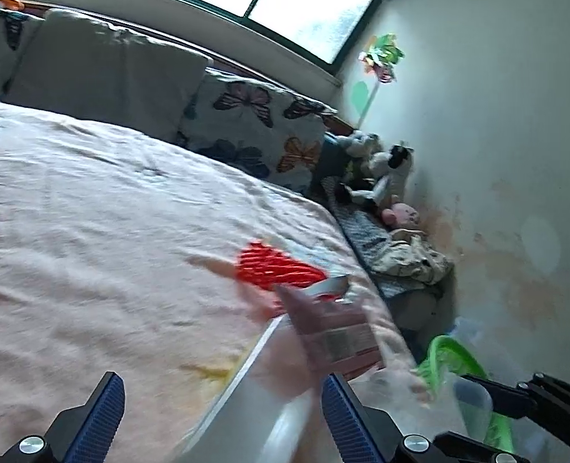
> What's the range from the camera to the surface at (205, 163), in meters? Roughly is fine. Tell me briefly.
From where the picture was taken, the surface at (205, 163) is about 0.51 m away.
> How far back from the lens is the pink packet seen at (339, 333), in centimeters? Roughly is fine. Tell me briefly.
The pink packet seen at (339, 333) appears at a camera distance of 23 cm.
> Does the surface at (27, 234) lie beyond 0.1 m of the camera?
Yes
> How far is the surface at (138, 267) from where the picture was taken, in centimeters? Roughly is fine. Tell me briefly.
The surface at (138, 267) is at a depth of 26 cm.
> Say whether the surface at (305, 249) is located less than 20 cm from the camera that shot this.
No
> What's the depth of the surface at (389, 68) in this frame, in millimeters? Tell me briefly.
Along the camera's viewing axis, the surface at (389, 68) is 1413 mm out.
